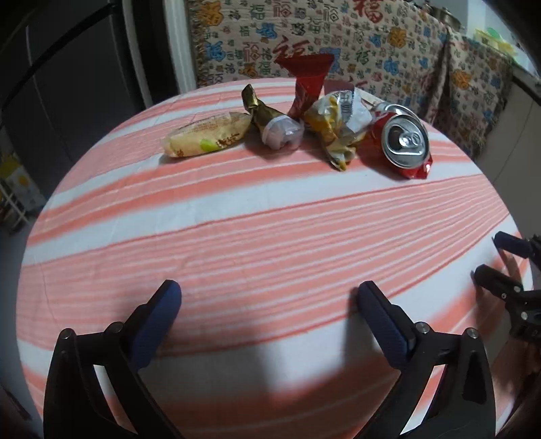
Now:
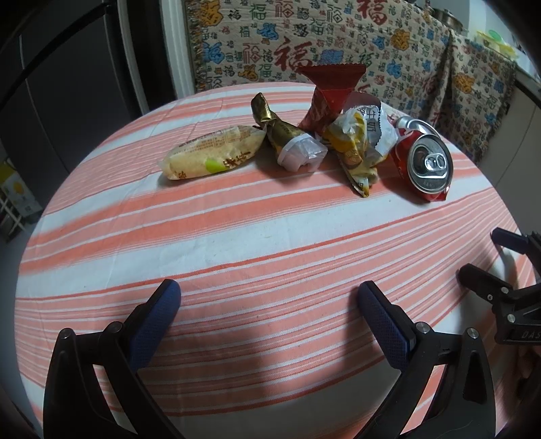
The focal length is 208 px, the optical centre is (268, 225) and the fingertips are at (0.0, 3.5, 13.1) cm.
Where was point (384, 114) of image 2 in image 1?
[357, 97]
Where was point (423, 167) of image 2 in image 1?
[399, 145]
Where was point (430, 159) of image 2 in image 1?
[405, 137]
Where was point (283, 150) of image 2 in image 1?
[265, 129]
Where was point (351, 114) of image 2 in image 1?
[326, 98]
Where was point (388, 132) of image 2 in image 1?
[360, 112]
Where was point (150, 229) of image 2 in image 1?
[150, 197]
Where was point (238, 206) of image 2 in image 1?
[226, 177]
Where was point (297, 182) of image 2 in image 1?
[279, 158]
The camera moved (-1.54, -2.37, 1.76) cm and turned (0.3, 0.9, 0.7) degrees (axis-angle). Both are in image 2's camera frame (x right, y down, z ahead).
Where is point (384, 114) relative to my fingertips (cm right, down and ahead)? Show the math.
In image 1: (357, 97)
Lens distortion: too large to triangulate
Depth ≈ 12.2 cm
Right of the camera ≈ 8.7 cm
Down from the camera ≈ -8.3 cm
Offset = (right, down, depth) - fingertips = (8.7, -8.3, 12.2) - (0.0, 3.5, 13.1) = (8.7, -11.8, -0.9) cm
If I closed now, would that point be between the fingertips? no
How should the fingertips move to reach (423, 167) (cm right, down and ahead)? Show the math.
In image 1: (399, 145)
Lens distortion: too large to triangulate
Depth ≈ 12.9 cm
Right of the camera ≈ 12.6 cm
Down from the camera ≈ -4.7 cm
Offset = (right, down, depth) - fingertips = (12.6, -4.7, 12.9) - (0.0, 3.5, 13.1) = (12.6, -8.2, -0.2) cm
If I closed now, would that point be between the fingertips? no
